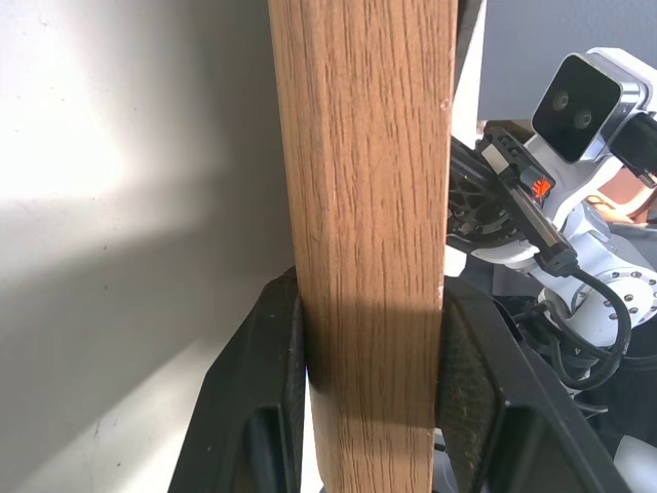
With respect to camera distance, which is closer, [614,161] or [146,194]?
[146,194]

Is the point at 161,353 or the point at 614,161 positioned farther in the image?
the point at 614,161

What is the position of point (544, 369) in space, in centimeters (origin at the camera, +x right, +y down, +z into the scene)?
(3.3, 1.9, 6.2)

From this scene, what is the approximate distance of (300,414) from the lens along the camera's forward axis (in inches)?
2.72

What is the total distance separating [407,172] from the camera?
67mm

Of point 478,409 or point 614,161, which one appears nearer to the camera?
point 478,409

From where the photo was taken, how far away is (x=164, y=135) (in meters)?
0.10

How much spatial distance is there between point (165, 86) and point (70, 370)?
2.72 inches

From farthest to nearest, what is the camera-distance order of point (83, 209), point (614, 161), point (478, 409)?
point (614, 161)
point (83, 209)
point (478, 409)

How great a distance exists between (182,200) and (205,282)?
2.5 centimetres

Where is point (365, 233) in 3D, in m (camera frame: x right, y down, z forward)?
(0.006, -0.002, 0.069)

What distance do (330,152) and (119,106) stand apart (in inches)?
2.12

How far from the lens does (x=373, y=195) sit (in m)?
0.07

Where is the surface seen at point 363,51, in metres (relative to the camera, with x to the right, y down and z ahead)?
(0.006, -0.030, 0.062)

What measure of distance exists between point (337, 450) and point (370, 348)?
0.03m

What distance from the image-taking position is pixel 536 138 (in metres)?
0.20

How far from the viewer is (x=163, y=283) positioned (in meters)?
0.10

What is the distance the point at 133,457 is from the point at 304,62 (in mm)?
101

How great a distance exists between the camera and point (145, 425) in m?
0.10

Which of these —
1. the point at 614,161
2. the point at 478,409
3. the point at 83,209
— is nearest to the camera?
the point at 478,409

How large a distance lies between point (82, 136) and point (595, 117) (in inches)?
7.48

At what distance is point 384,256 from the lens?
0.229 feet

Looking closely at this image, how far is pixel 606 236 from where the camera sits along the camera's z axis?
0.831ft
